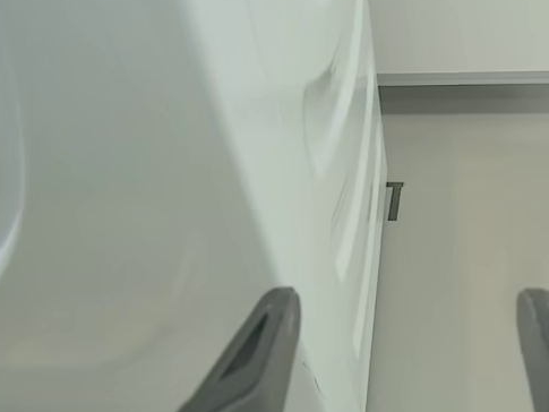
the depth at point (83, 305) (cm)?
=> 29.3 cm
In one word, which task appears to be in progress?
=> Unclear
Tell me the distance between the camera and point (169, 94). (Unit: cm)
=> 20.3 cm
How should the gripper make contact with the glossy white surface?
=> Gently, to avoid scratching it.
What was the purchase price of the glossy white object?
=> The price cannot be determined from this photo.
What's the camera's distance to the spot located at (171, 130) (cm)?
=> 21.3 cm
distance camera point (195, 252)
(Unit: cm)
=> 25.4 cm
